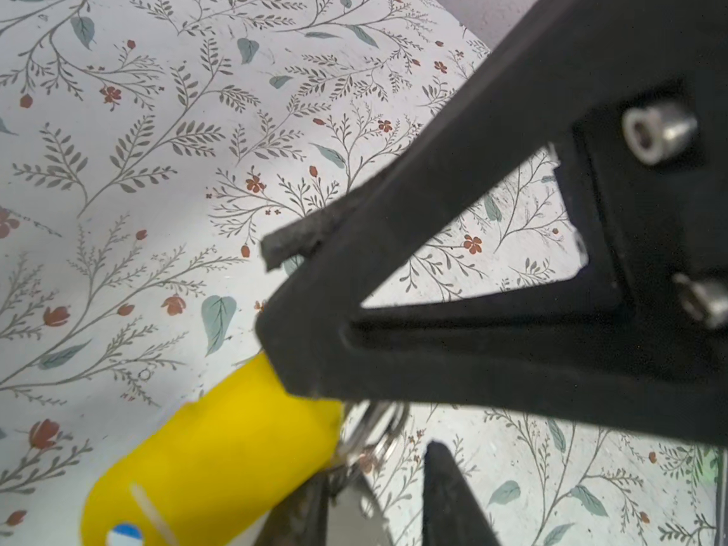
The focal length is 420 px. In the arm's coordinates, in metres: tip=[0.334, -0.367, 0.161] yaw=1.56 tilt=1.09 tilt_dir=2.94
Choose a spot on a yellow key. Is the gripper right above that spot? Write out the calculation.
Yellow key: pixel (240, 447)
Where the gripper would land: (259, 504)
Offset right in the image ≈ -0.029 m
Offset up in the image ≈ 0.001 m
Image right, in the arm's axes = (cos(yaw), sin(yaw)) = (cos(1.56), sin(1.56)) = (0.011, 1.000)
Image up, in the arm's axes = (-sin(yaw), cos(yaw)) = (-1.000, 0.011)
Move = offset right * image right + offset up * image up = -0.029 * (0.011, 1.000) + 0.001 * (-1.000, 0.011) = (-0.001, -0.029) m
New position = tip + move = (0.334, -0.367) + (-0.001, -0.029) = (0.333, -0.396) m
Length of the move = sqrt((-0.001)^2 + (-0.029)^2) = 0.029 m
Lined up (within 0.02 m)? 0.029 >= 0.02, so no
